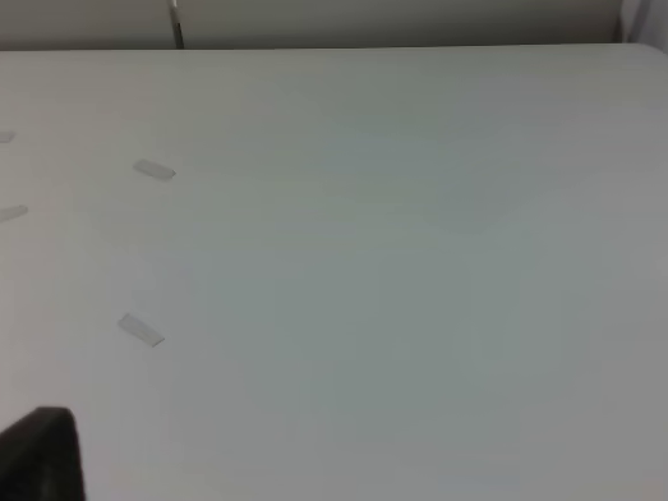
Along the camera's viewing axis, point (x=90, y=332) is 18.3 in out.
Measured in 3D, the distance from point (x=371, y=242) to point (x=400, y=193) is 2.1 in.
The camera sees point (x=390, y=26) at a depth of 28.4 in.
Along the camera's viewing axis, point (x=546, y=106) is 24.6 in out.
